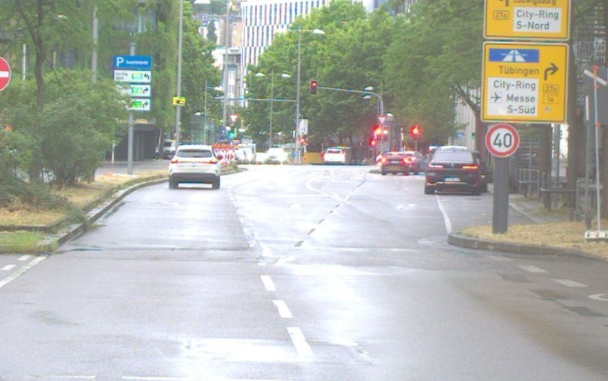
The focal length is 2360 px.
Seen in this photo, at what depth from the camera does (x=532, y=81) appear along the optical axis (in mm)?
41915

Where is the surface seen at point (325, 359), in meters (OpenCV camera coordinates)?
(0.16, 1.32, 18.58)

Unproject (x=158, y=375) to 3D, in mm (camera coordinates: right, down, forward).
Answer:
(-1048, 1319, 16995)

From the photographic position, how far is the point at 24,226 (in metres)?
42.1

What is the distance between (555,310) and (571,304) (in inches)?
49.8

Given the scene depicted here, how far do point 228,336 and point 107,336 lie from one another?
43.9 inches

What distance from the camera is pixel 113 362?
58.7ft

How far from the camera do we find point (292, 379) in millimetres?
16994

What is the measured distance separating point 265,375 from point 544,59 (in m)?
25.3

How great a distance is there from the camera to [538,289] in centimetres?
2974

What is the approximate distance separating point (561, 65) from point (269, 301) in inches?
669

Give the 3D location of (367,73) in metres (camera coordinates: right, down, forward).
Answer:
(1.12, -2.06, 42.08)

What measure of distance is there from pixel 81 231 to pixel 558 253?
866 centimetres

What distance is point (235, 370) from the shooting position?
57.3 feet

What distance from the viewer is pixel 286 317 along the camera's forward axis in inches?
927

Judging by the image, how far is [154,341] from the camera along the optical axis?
20399mm

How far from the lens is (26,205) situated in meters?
48.0
